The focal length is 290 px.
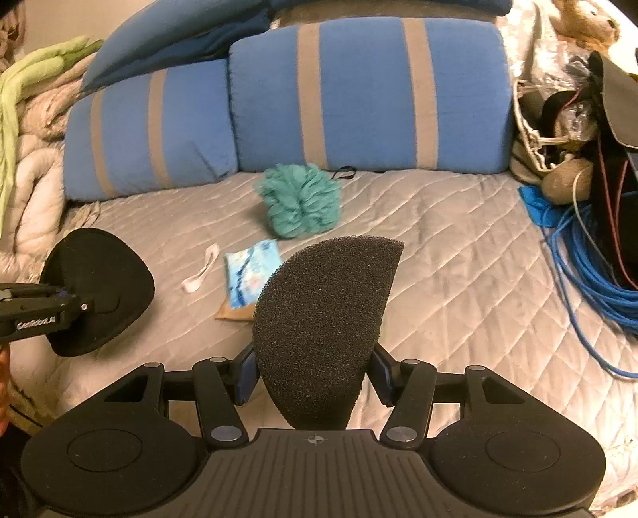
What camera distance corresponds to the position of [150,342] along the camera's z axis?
0.335 metres

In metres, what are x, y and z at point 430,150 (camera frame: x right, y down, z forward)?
(0.220, -0.242, 0.506)

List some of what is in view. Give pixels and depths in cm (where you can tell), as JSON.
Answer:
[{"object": "light blue printed tissue packet", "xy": [251, 270], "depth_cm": 38.1}, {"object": "teal mesh bath pouf", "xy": [302, 201]}, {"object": "dark grey half-round foam sponge", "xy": [325, 318], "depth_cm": 12.9}]

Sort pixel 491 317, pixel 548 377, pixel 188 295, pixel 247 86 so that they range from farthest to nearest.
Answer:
pixel 247 86, pixel 188 295, pixel 491 317, pixel 548 377

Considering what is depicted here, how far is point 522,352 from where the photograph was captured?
0.820 feet

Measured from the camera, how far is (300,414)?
0.382ft

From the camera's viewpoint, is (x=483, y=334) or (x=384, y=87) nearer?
(x=483, y=334)

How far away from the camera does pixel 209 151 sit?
23.83 inches

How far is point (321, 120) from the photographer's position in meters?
0.524

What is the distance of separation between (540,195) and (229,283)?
54.6 centimetres

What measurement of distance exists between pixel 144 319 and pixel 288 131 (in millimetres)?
441

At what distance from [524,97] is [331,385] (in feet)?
2.071

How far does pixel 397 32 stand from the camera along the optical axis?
1.340ft

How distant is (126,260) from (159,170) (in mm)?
497

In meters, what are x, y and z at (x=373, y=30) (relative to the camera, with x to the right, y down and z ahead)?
(0.112, -0.474, 0.419)

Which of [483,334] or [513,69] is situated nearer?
[483,334]

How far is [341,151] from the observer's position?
0.550 metres

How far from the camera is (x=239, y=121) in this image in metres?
0.578
